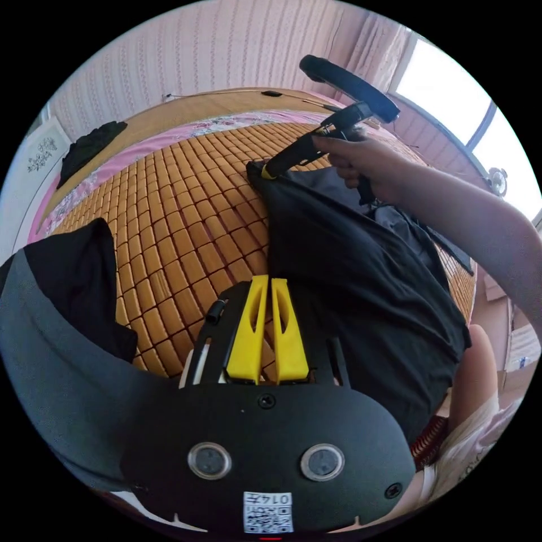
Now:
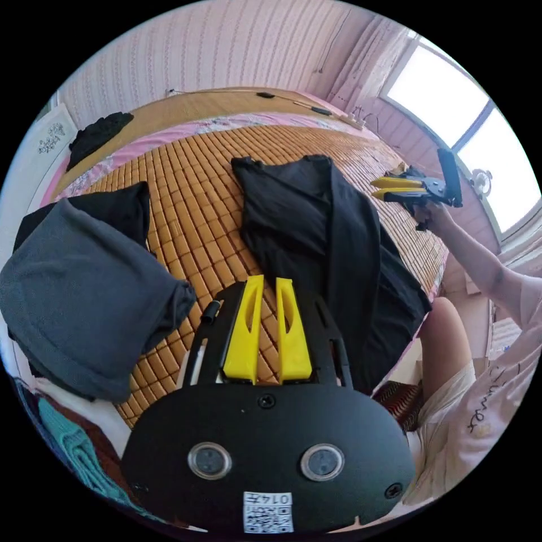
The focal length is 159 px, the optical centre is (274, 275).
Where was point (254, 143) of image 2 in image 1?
[267, 143]
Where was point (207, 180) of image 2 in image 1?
[204, 197]
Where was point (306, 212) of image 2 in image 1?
[357, 246]
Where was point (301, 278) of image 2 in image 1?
[353, 352]
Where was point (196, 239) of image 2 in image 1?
[191, 300]
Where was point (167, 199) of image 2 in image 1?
[149, 229]
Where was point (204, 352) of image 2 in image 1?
on the gripper
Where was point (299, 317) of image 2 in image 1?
moved
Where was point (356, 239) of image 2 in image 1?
[414, 279]
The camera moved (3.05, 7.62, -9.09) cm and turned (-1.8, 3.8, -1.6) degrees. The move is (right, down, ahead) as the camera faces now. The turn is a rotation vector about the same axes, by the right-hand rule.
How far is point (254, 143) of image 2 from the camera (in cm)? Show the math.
Same point in image 1: (267, 143)
Lens distortion: too large to triangulate
Depth by eye ~ 35.8 cm
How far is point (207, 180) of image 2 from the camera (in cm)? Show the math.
Same point in image 1: (204, 197)
Lens distortion: too large to triangulate
Depth by eye ~ 27.5 cm
